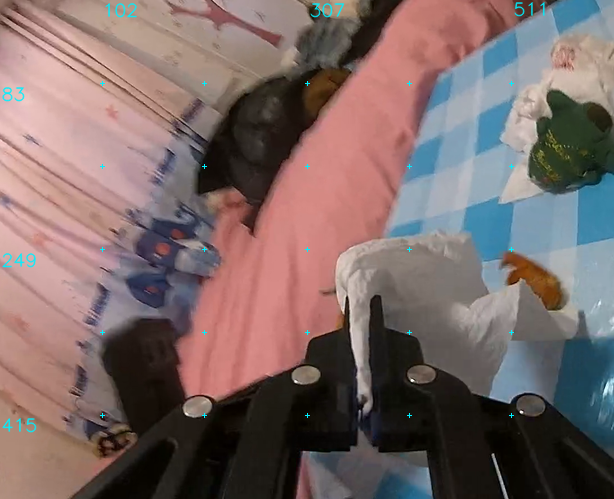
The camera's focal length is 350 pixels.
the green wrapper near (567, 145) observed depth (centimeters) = 15.7
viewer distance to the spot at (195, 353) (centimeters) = 109.5
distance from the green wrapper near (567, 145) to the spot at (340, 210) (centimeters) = 32.6
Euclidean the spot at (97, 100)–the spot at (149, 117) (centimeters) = 30.2
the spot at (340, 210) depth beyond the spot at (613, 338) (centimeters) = 34.4
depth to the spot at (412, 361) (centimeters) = 8.6
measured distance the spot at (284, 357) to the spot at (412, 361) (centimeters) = 36.2
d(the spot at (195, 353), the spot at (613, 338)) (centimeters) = 115.3
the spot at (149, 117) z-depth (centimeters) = 142.0
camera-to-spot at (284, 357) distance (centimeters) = 42.7
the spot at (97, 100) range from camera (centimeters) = 132.1
